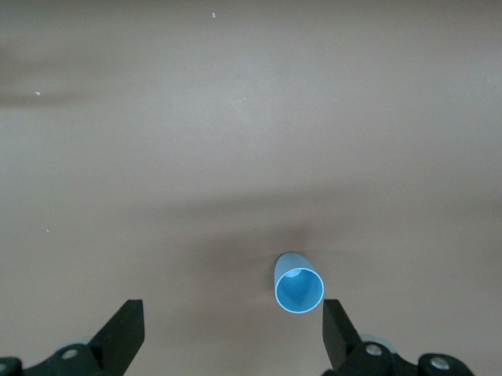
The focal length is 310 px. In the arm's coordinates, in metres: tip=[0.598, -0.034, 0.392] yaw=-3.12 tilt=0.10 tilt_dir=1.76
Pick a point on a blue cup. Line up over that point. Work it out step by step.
Blue cup: pixel (299, 285)
Where the gripper would land: (244, 186)
Error right in the picture ≈ 0.096 m
Error up in the picture ≈ -0.181 m
Picture right, in the arm's axes = (cos(yaw), sin(yaw)) = (cos(-3.12), sin(-3.12)) = (-1.000, -0.022)
Picture up, in the arm's axes = (-sin(yaw), cos(yaw)) = (0.022, -1.000)
Move = error right × picture right + error up × picture up = 0.096 × (-1.000, -0.022) + (-0.181) × (0.022, -1.000) = (-0.100, 0.179) m
Goal = tip + move = (0.598, -0.034) + (-0.100, 0.179) = (0.498, 0.145) m
Length of the move = √((-0.100)² + 0.179²) = 0.205 m
Already lined up (within 0.02 m)? 0.205 ≥ 0.02, so no
